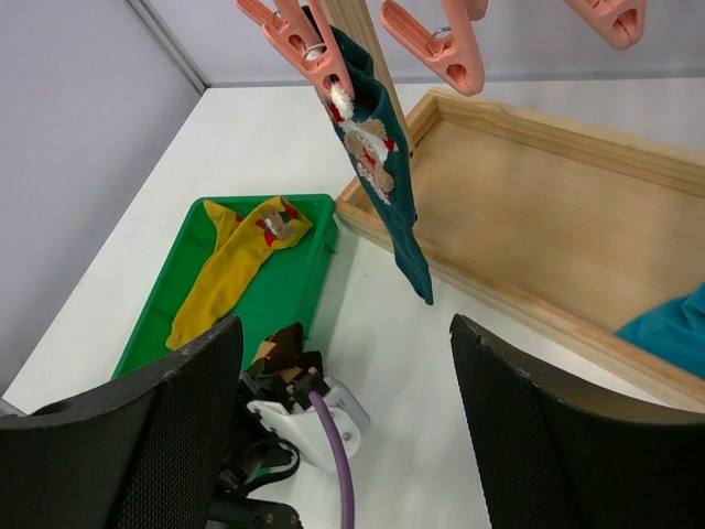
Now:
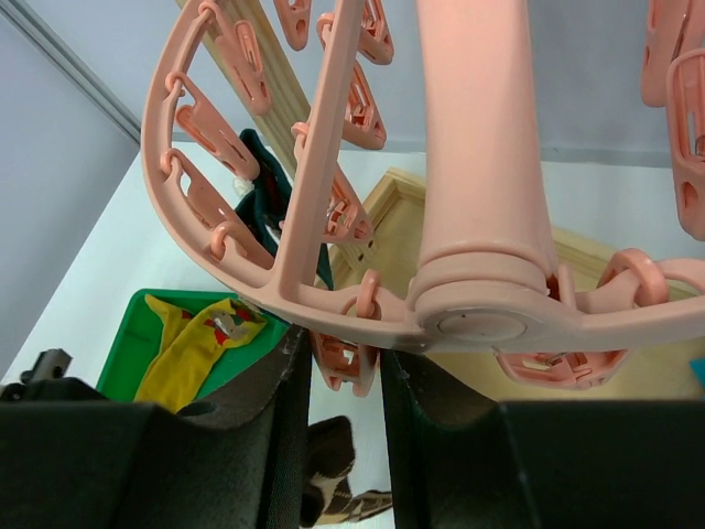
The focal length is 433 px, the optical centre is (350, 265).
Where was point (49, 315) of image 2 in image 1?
[117, 233]
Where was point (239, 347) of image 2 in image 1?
[286, 249]
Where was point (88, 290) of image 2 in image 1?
[152, 211]
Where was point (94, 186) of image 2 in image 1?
[160, 128]
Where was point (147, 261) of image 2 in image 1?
[205, 186]
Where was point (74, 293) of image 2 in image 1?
[139, 215]
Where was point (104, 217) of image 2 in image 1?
[168, 153]
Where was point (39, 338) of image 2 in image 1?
[108, 252]
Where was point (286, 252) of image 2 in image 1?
out of view
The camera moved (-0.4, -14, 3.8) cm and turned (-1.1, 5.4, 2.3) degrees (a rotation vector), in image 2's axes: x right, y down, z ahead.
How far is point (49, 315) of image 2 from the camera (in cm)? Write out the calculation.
In image 1: (117, 233)
Lens distortion: small
Without the rotation = (117, 233) rotated by (1.1, -5.4, -2.3) degrees = (60, 233)
Disparity in y = 233 - 315 = -82 px
Pixels from centre = 233 - 265 = -32 px
Depth = (focal length × move down - pixels from centre × move ahead) / disparity = (433 × (-14) - (-32) × 3.8) / (-82) = (-6062 - (-121.6)) / (-82) = -5940.4 / (-82) = 72.4 cm
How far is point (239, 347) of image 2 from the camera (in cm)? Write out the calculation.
In image 1: (286, 249)
Lens distortion: small
Without the rotation = (286, 249) rotated by (1.1, -5.4, -2.3) degrees = (243, 244)
Disparity in y = 244 - 347 = -103 px
Pixels from centre = 244 - 265 = -21 px
Depth = (focal length × move down - pixels from centre × move ahead) / disparity = (433 × (-14) - (-21) × 3.8) / (-103) = (-6062 - (-79.8)) / (-103) = -5982.2 / (-103) = 58.1 cm
